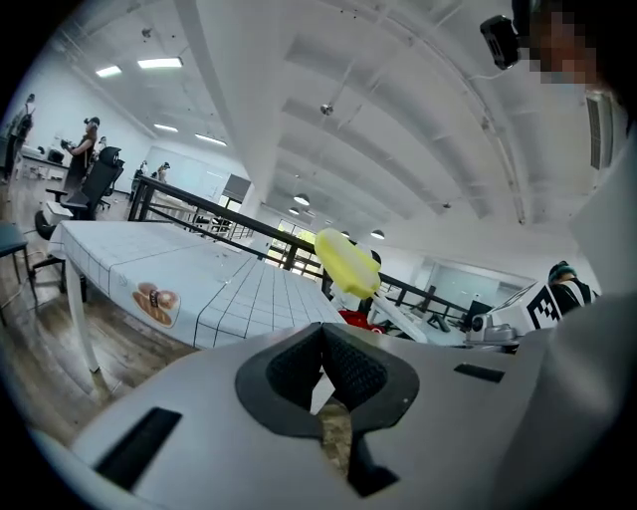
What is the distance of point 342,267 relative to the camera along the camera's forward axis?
0.145 meters

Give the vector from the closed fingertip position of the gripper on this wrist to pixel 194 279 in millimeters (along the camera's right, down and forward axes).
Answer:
(-418, 42, 299)

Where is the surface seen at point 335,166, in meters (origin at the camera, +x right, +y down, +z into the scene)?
(0.501, -2.454, 4.054)

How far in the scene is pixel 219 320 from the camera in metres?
0.304

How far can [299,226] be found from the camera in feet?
22.420

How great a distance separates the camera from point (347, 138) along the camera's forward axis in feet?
10.075

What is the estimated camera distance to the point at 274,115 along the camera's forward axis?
8.118 ft

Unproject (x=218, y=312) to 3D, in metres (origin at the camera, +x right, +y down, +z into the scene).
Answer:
(-0.258, 0.159, 0.329)

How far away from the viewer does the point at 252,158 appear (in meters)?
3.097

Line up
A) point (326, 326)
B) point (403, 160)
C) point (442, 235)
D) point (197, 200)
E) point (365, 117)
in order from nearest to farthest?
point (326, 326) < point (197, 200) < point (365, 117) < point (403, 160) < point (442, 235)

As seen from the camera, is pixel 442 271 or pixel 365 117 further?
pixel 442 271

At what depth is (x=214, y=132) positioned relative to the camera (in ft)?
10.258

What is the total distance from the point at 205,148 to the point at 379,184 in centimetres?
568.9

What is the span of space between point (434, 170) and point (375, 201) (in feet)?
7.787

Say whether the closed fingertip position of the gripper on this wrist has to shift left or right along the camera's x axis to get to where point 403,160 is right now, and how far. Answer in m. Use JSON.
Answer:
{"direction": "right", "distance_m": 2.044}

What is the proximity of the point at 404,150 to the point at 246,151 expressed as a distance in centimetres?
340.7

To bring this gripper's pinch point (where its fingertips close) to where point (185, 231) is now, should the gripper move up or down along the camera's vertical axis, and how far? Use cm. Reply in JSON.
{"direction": "up", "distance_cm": 18.7}

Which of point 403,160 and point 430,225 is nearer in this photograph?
point 403,160

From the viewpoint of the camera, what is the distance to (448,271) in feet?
15.138

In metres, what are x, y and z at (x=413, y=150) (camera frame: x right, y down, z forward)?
(2.023, -2.131, 2.547)

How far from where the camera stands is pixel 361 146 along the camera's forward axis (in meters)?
3.180

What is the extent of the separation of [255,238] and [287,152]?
4.125m

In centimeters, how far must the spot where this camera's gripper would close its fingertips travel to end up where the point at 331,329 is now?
1.0

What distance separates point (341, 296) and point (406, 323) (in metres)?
0.889

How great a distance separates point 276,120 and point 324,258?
4.015 metres

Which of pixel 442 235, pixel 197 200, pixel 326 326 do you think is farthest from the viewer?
pixel 442 235

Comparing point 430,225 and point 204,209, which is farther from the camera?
point 430,225
